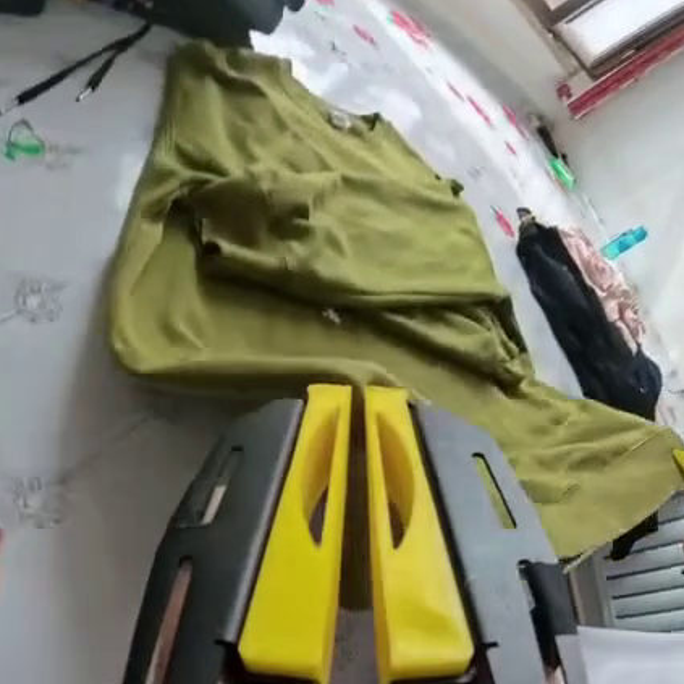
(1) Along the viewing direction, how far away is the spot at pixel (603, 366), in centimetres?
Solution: Around 99.9 centimetres.
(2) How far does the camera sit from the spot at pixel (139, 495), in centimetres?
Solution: Somewhere near 30.1 centimetres.
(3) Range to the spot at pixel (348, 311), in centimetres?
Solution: The depth is 52.8 centimetres.
